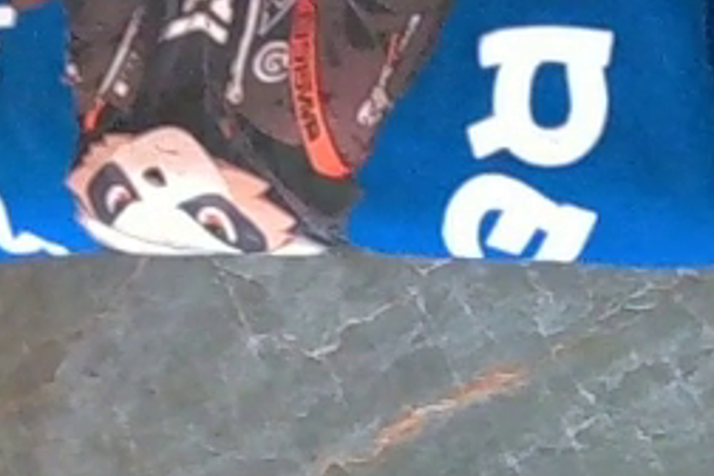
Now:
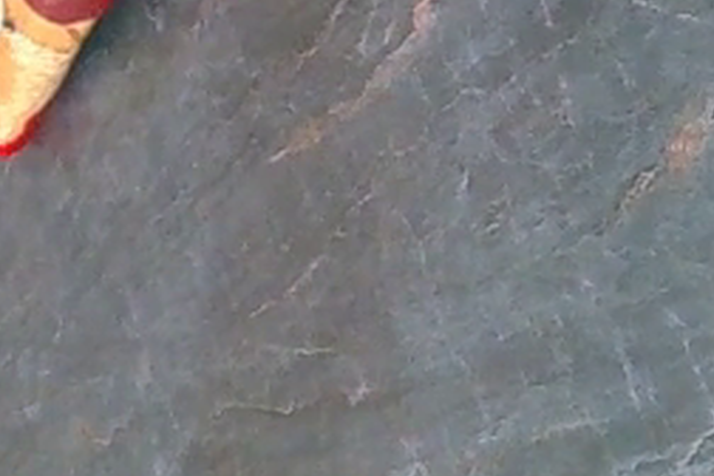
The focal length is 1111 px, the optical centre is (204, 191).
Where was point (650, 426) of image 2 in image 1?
hidden
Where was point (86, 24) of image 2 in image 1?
out of view
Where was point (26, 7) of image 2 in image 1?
out of view
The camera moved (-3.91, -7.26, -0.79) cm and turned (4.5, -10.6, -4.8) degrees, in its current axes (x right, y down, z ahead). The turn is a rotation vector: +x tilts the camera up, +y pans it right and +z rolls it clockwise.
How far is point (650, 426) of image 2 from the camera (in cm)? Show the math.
In image 1: hidden, so can't triangulate
Depth ~ 31.0 cm
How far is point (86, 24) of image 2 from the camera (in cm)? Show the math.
In image 1: out of view, so can't triangulate
Depth ~ 53.7 cm
